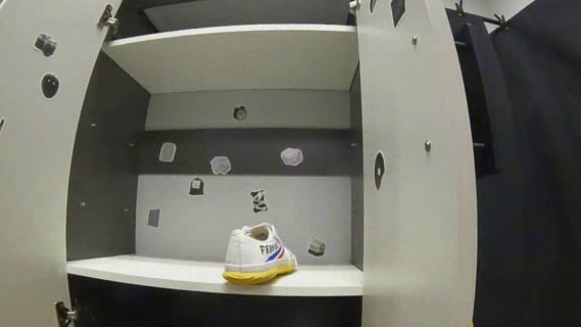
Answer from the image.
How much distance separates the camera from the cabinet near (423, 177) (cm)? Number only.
22.0
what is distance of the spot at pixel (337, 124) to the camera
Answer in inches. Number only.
29.0
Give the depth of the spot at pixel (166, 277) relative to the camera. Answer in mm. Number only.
436
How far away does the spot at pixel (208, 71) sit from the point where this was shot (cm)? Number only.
67.3
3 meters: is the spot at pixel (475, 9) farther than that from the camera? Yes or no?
No.
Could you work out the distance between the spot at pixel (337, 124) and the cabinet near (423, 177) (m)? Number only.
0.528
